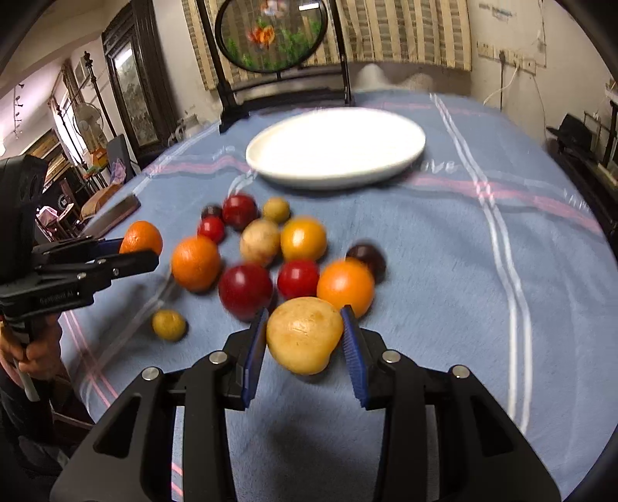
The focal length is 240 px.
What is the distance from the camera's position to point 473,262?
15.9 cm

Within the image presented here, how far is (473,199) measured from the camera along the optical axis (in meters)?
0.204

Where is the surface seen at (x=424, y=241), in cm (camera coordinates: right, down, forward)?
(10.1, -0.9, 18.4)

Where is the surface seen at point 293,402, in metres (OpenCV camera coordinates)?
(-0.008, 0.090, 0.121)

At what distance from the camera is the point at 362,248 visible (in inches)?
6.44

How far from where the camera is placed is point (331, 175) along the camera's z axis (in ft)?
0.735

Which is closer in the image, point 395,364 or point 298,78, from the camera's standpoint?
point 395,364

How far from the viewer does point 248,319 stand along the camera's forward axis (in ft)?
0.530

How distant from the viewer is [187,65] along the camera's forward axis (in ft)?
3.459

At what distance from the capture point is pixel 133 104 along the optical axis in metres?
1.154

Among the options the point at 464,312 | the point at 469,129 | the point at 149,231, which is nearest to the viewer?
the point at 464,312

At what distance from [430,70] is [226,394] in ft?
4.198

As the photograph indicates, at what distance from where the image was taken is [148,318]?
18.2cm

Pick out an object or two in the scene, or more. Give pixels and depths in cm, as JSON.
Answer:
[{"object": "white plate", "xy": [336, 145], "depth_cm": 33.7}, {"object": "pale yellow fruit", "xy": [304, 340], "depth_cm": 9.8}, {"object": "small yellow fruit", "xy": [168, 324], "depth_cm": 15.7}]

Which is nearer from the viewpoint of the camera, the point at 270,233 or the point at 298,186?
the point at 270,233

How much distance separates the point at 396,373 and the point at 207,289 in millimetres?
175

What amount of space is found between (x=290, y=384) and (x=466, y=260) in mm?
162

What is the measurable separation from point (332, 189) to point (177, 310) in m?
0.202
